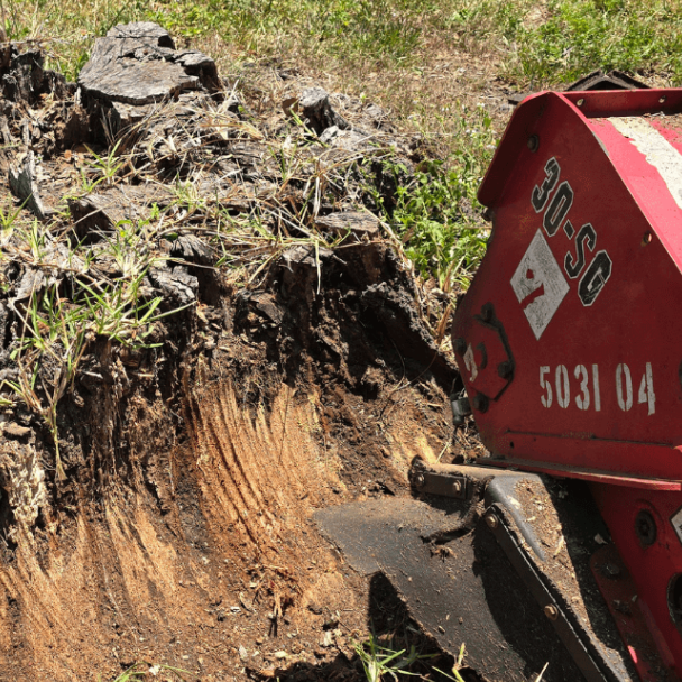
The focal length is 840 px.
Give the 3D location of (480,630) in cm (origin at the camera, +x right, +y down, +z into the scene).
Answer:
(39, 81, 242)

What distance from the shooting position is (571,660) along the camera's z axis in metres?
2.20

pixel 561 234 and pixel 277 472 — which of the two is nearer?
pixel 561 234

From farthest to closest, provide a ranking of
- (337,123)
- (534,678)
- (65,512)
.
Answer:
(337,123)
(65,512)
(534,678)

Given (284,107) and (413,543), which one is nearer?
(413,543)

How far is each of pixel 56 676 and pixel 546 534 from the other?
1480 millimetres

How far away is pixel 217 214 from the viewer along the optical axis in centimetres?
345

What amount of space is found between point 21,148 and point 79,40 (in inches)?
55.2

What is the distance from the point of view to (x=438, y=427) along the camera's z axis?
3508mm

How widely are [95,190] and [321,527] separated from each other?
176cm

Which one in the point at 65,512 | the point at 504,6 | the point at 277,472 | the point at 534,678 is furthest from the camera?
the point at 504,6

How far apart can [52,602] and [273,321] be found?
1350 mm

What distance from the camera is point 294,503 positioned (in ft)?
10.4

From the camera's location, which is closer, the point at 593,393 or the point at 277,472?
the point at 593,393

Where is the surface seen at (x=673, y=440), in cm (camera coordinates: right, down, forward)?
(78, 23, 206)

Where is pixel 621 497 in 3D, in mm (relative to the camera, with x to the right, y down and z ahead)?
(724, 405, 2270)

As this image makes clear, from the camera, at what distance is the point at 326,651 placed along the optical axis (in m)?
2.77

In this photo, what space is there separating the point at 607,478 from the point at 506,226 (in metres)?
1.01

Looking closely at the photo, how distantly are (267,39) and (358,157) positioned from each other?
1.87 m

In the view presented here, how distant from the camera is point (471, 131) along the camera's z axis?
4954 mm

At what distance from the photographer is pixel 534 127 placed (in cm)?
273

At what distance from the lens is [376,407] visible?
3.53 metres

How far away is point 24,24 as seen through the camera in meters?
4.94
